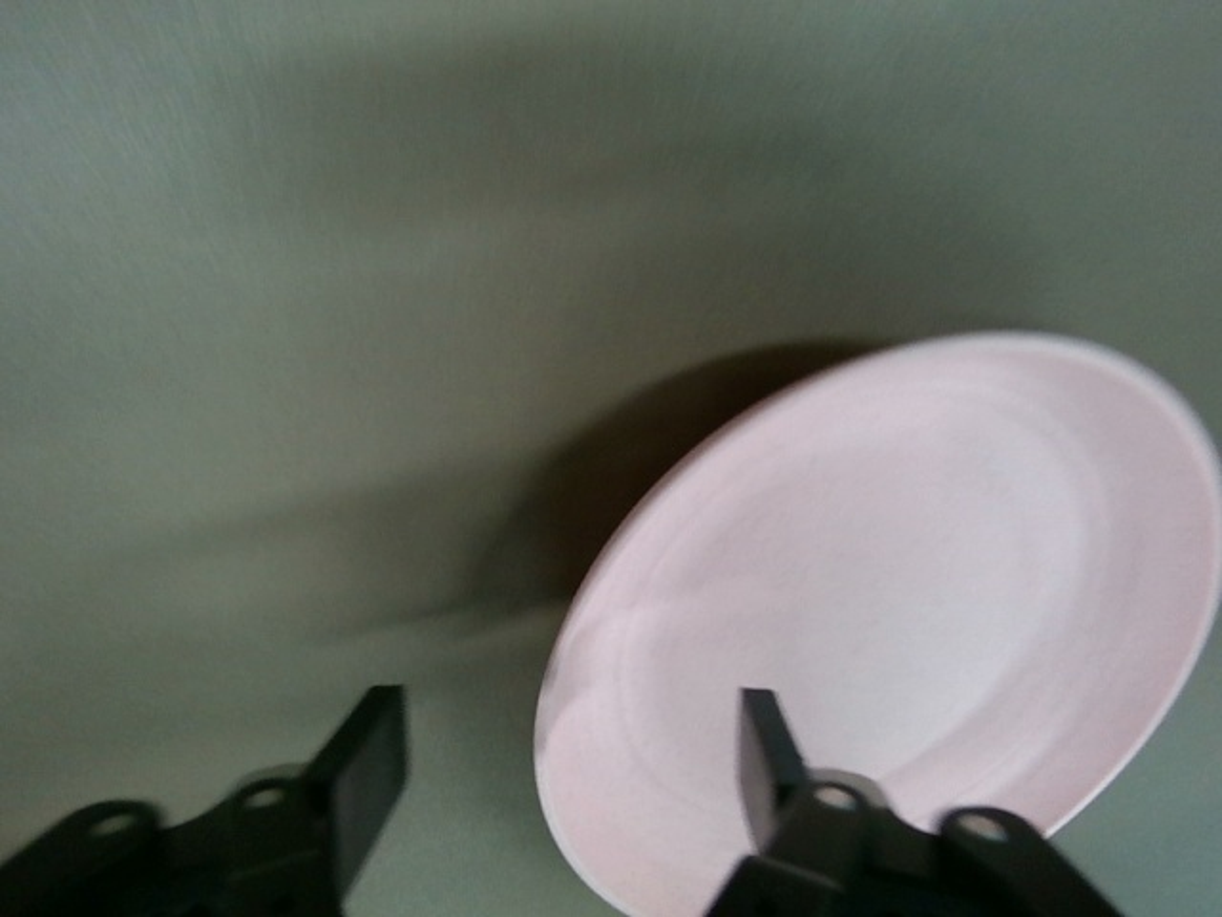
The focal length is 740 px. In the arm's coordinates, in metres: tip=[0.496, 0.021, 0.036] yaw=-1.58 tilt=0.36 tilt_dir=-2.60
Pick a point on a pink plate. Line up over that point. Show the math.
Pink plate: pixel (900, 612)
Where the gripper would land: (559, 693)
Offset right in the image ≈ 0.106 m
Offset up in the image ≈ -0.008 m (as if seen from straight overhead; perspective puts the point's pixel above the landing spot)
Image right, in the arm's axes = (cos(yaw), sin(yaw)) = (cos(-1.58), sin(-1.58)) = (-0.009, -1.000)
Image up, in the arm's axes = (-sin(yaw), cos(yaw)) = (1.000, -0.009)
Move = offset right * image right + offset up * image up = 0.106 * (-0.009, -1.000) + (-0.008) * (1.000, -0.009) = (-0.009, -0.106) m
New position = tip + move = (0.496, 0.021) + (-0.009, -0.106) = (0.487, -0.085) m
Length of the move = sqrt((-0.009)^2 + (-0.106)^2) = 0.106 m
Already lined up (within 0.02 m)? 0.106 >= 0.02, so no
